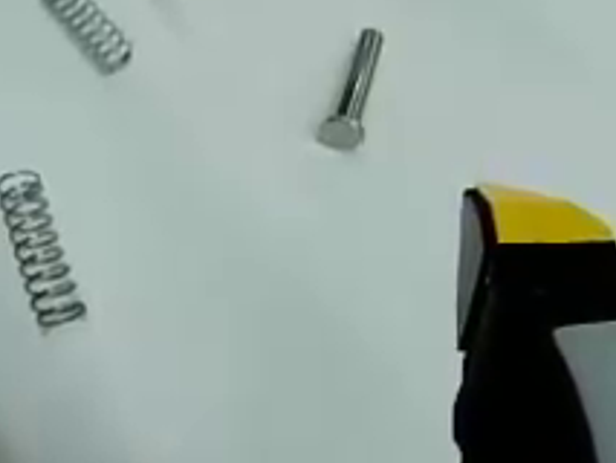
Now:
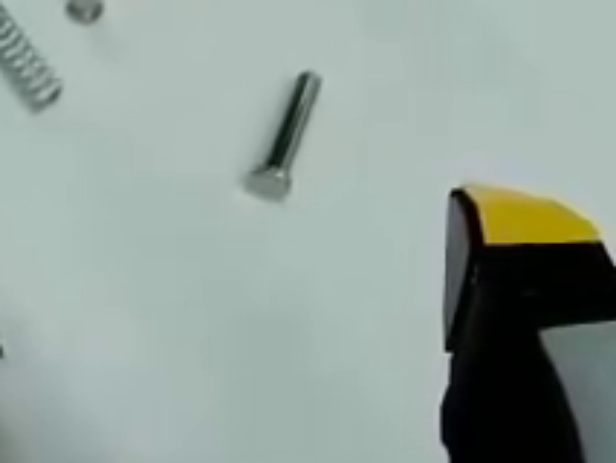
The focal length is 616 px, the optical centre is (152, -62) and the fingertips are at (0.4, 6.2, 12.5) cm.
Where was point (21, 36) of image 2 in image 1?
[89, 2]
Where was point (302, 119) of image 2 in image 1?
[368, 73]
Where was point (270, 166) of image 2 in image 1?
[342, 115]
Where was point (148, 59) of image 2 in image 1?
[214, 25]
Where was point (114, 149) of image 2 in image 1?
[181, 111]
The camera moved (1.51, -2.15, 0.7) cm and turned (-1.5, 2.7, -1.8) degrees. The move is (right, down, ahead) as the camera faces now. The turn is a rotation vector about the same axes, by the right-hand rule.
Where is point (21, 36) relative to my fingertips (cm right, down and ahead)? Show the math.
In image 1: (89, 2)
Lens distortion: small
With the camera's turn undone = (89, 2) rotated by (1.5, -2.7, 1.8) degrees = (58, -16)
Shift in y = -16 − 36 = -52 px
Pixels from centre = -16 − (-62) = 46 px
Depth = (focal length × move down − pixels from centre × move ahead) ÷ shift = (616 × (-2.15) − 46 × 0.7) ÷ (-52) = (-1324.4 − 32.2) ÷ (-52) = -1356.6 ÷ (-52) = 26.1 cm
Right of the camera ≈ -5.7 cm
Down from the camera ≈ 4.2 cm
From the fingertips = (right, down, depth) − fingertips = (-5.7, 4.2, 26.1) − (0.4, 6.2, 12.5) = (-6.1, -2.0, 13.6) cm
Is that point where the fingertips would close? no
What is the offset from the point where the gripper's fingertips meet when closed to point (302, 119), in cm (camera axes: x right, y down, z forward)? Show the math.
In image 1: (368, 73)
Lens distortion: significant, but it mostly cancels in the depth
With the camera's turn undone = (368, 73) rotated by (1.5, -2.7, 1.8) degrees = (331, 60)
Shift in y = 60 − 119 = -59 px
Pixels from centre = 60 − (-62) = 122 px
Depth = (focal length × move down − pixels from centre × move ahead) ÷ shift = (616 × (-2.15) − 122 × 0.7) ÷ (-59) = (-1324.4 − 85.4) ÷ (-59) = -1409.8 ÷ (-59) = 23.9 cm
Right of the camera ≈ 6.1 cm
Down from the camera ≈ 7.4 cm
From the fingertips = (right, down, depth) − fingertips = (6.1, 7.4, 23.9) − (0.4, 6.2, 12.5) = (5.7, 1.2, 11.4) cm
Is that point where the fingertips would close? no
